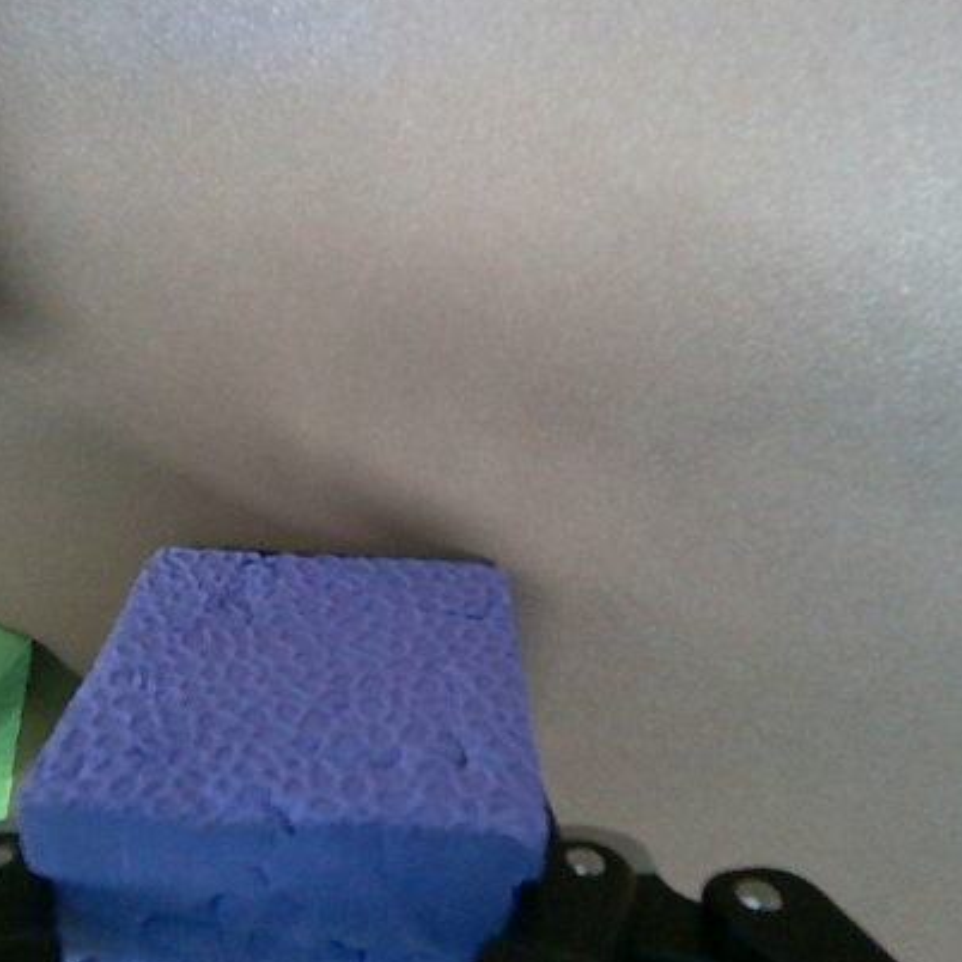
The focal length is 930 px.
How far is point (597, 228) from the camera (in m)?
0.137
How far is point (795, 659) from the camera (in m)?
0.159
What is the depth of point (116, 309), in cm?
15.0
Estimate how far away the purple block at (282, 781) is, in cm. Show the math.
Physical span ≈ 5.9 cm
Edge pixels: (33, 769), (542, 794)
Apparent span = √((542 − 33)² + (794 − 769)²) = 510 px
Distance = focal length × physical span / apparent span = 930 × 5.9 / 510 = 10.8 cm
